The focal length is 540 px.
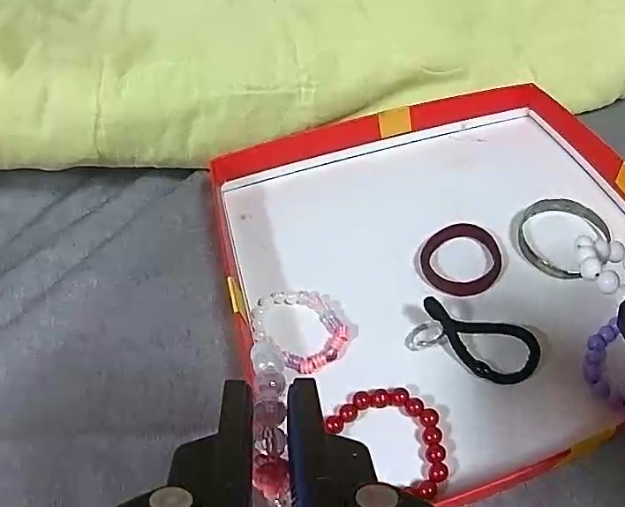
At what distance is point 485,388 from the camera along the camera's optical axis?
0.26 m

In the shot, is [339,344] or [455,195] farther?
[455,195]

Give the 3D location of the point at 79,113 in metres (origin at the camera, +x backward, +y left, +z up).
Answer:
(-0.343, 0.161, 0.099)

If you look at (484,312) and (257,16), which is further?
(257,16)

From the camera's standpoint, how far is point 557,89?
16.00 inches

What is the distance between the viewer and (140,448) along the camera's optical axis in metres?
0.26

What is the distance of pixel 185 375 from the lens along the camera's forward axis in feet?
0.95

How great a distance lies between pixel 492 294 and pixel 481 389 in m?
0.06

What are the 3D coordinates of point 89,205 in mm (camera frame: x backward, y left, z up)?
(-395, 173, 37)

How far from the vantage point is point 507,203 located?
13.48 inches

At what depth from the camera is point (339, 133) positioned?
386 mm

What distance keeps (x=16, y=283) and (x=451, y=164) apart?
32.4 centimetres

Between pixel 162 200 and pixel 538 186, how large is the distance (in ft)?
0.89

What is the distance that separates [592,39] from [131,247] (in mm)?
419

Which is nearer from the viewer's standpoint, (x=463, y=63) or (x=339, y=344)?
(x=339, y=344)

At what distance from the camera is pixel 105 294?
33.2cm

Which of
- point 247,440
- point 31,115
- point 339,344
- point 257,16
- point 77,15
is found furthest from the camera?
point 77,15

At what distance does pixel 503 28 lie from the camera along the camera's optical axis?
0.42m

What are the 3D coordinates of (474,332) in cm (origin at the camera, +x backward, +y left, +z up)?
(-27.7, -8.6, -4.2)

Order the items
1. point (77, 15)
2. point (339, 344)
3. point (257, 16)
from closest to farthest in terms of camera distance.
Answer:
point (339, 344) < point (257, 16) < point (77, 15)

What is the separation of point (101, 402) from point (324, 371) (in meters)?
0.13

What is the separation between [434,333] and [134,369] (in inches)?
6.64

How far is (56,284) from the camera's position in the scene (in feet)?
1.12
